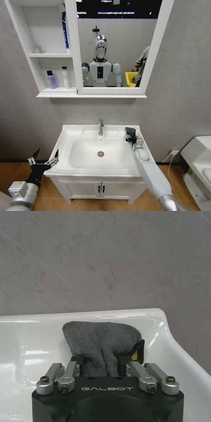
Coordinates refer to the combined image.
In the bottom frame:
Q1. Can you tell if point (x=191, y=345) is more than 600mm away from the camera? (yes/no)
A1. no

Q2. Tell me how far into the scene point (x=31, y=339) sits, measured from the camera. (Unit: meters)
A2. It's about 0.266m away.

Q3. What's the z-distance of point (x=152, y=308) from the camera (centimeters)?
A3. Depth: 30.6cm.

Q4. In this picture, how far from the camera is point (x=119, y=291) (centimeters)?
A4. 29.6cm or so.

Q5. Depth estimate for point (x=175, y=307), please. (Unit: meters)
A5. 0.320m.

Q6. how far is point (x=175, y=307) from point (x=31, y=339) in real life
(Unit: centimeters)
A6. About 23.5cm.

